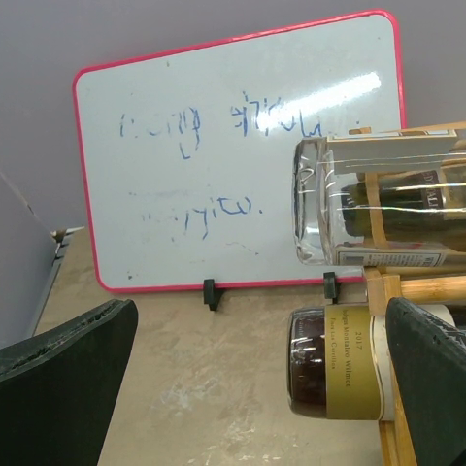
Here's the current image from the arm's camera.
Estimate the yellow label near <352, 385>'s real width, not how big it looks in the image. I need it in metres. 0.028 m
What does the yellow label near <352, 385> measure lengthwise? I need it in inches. 2.7 in
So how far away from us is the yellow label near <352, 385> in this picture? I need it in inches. 9.8 in
